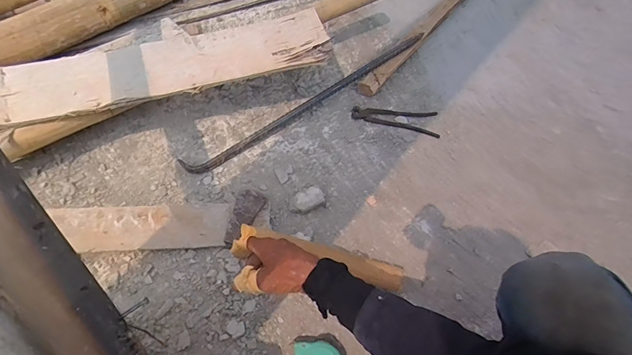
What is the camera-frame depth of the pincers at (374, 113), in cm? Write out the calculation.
Edge pixels: (350, 115), (440, 135)
Actual size across the view ≈ 22.5 cm
Size in the image = sqrt((440 - 350)^2 + (135 - 115)^2) = 92 px
Focal length ≈ 360 px
Distance = focal length * actual size / size in the image = 360 * 22.5 / 92 = 88.0 cm
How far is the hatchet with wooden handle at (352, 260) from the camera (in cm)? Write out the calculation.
Edge pixels: (232, 235), (403, 271)
Actual size across the view ≈ 32.8 cm
Size in the image = sqrt((403 - 232)^2 + (271 - 235)^2) = 175 px
Distance = focal length * actual size / size in the image = 360 * 32.8 / 175 = 67.5 cm
